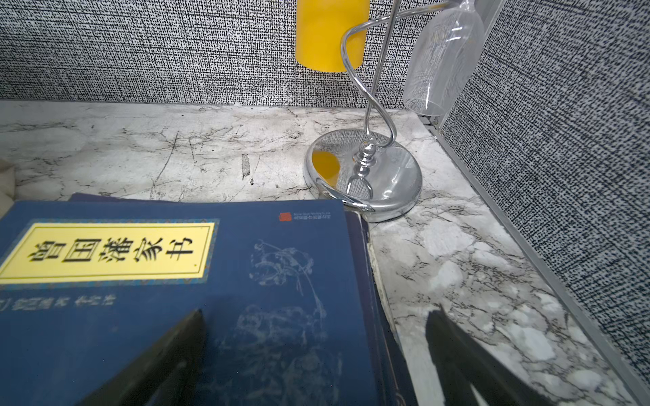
[INFO] offset from gripper axis to the navy book @ x=107, y=269: 10 centimetres left / 1 centimetre up
[INFO] end effector to the navy book @ x=107, y=269 axial: 2 centimetres
